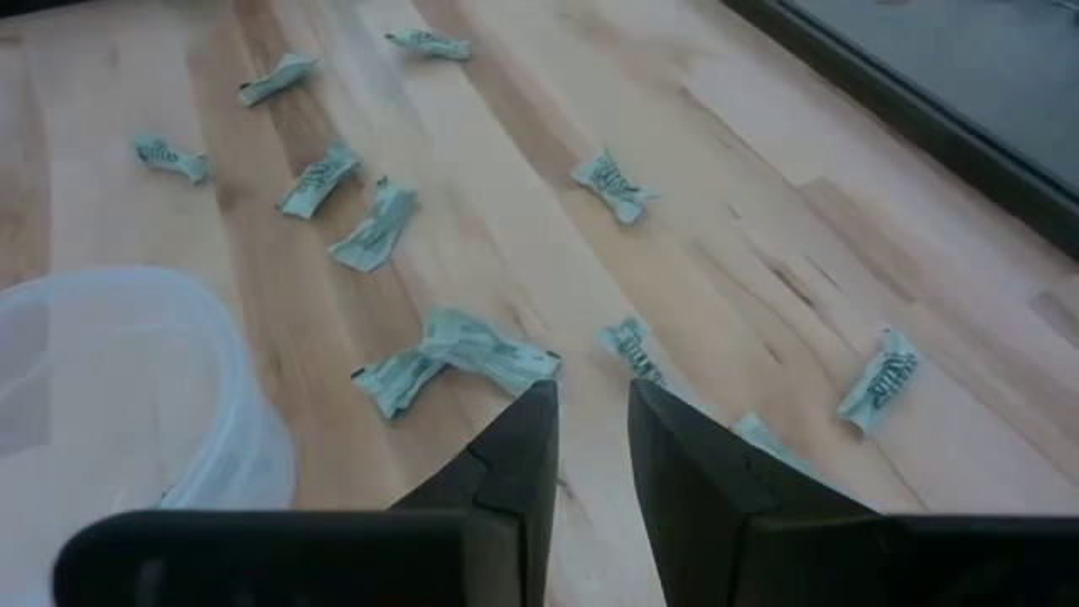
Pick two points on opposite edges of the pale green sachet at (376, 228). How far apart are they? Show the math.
Actual size ≈ 5.2 cm
Opposite edges: (350, 266), (404, 188)
Apparent size = √((404 - 350)² + (266 - 188)²) = 95 px
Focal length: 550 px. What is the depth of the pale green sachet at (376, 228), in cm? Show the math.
Distance from the camera = focal length × actual size / apparent size = 550 × 5.2 / 95 = 30.1 cm
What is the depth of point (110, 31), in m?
0.42
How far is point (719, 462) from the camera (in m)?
0.07
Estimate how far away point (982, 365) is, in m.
0.26
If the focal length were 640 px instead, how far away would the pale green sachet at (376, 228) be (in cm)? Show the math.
Distance from the camera = focal length × actual size / apparent size = 640 × 5.2 / 95 = 35.0 cm
